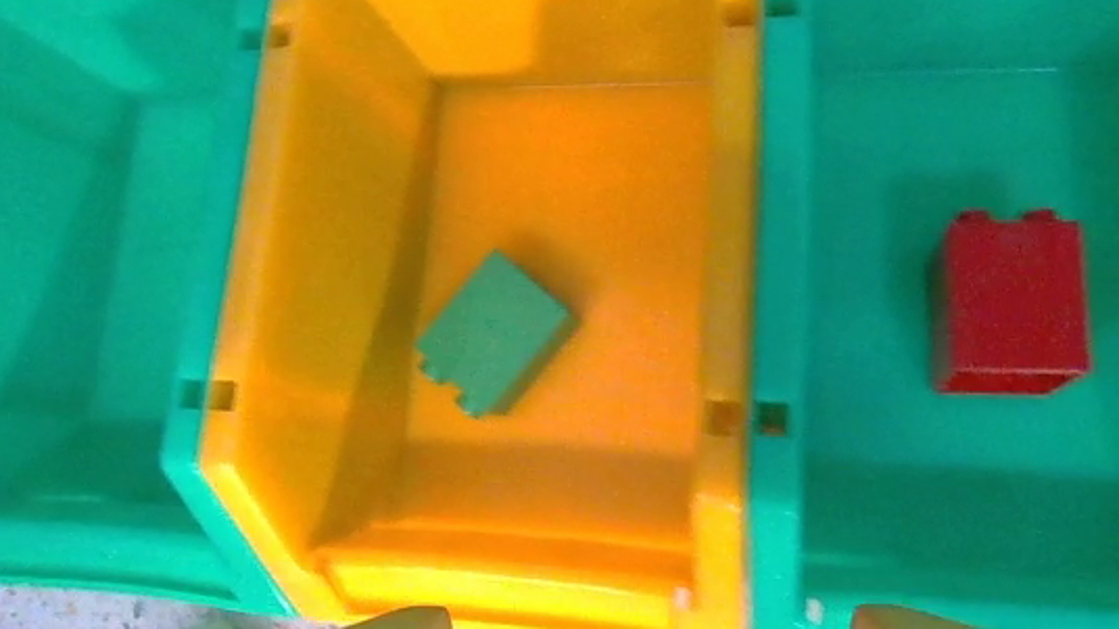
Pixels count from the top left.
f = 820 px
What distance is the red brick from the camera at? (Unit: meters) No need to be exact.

0.20

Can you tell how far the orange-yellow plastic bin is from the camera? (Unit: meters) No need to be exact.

0.22

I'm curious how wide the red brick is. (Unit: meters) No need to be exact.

0.03

